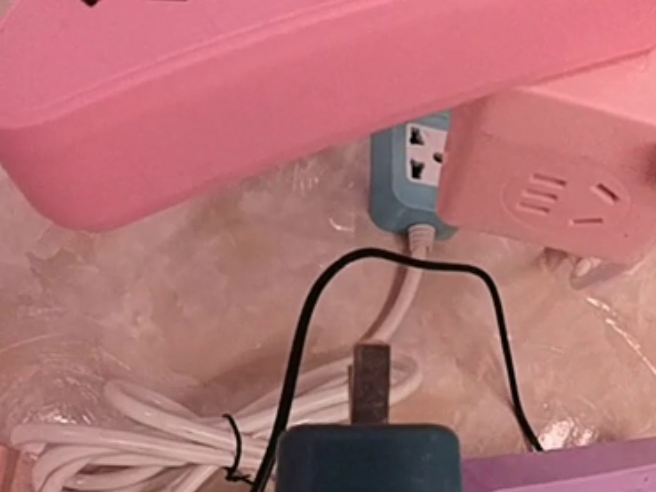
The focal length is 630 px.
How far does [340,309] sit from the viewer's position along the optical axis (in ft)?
0.989

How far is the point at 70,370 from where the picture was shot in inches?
10.10

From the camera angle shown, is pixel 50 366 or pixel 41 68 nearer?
pixel 41 68

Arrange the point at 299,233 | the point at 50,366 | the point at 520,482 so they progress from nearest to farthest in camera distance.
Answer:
the point at 520,482 → the point at 50,366 → the point at 299,233

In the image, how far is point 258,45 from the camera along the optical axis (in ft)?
0.266

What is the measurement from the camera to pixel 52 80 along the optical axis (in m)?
0.078

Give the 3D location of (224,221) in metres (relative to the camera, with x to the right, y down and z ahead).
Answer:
(-0.050, -0.012, 0.301)

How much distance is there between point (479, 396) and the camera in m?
0.306

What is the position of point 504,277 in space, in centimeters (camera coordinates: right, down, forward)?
(9.6, 1.7, 33.5)

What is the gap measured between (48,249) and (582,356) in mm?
287

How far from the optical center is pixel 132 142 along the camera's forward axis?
3.38 inches

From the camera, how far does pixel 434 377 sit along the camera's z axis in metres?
0.303

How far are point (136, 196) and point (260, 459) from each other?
0.534ft

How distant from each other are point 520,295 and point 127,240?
0.208 m

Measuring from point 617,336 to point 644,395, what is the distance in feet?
0.132

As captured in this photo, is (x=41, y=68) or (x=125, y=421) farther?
(x=125, y=421)

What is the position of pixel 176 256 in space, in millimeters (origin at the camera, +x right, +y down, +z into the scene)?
(-70, 5, 288)

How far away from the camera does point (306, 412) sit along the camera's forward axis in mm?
242

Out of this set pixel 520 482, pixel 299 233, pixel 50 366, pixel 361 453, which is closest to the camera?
pixel 361 453

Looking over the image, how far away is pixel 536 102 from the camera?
0.375 feet

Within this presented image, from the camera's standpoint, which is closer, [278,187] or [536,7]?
[536,7]

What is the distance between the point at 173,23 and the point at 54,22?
0.020 meters

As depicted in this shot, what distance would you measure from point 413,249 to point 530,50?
0.216m
